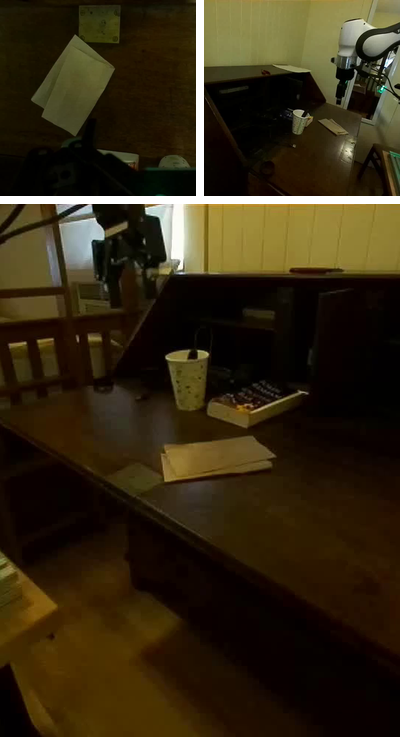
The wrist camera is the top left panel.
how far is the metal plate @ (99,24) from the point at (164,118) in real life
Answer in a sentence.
Going straight from the point at (164,118) to the metal plate @ (99,24) covers 21.6 centimetres.
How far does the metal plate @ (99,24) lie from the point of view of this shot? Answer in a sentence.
From where the picture was taken, the metal plate @ (99,24) is about 37.2 centimetres away.
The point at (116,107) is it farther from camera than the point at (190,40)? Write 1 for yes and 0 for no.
1
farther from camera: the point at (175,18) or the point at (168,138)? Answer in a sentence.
Of the two, the point at (175,18) and the point at (168,138), the farther is the point at (168,138).
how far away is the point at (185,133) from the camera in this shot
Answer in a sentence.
The point at (185,133) has a depth from the camera of 37.4 centimetres.
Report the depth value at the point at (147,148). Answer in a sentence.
The camera is separated from the point at (147,148) by 40.3 centimetres.
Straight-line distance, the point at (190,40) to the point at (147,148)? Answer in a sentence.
The distance of the point at (190,40) from the point at (147,148) is about 22.2 centimetres.
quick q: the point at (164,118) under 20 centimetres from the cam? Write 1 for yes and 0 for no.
0
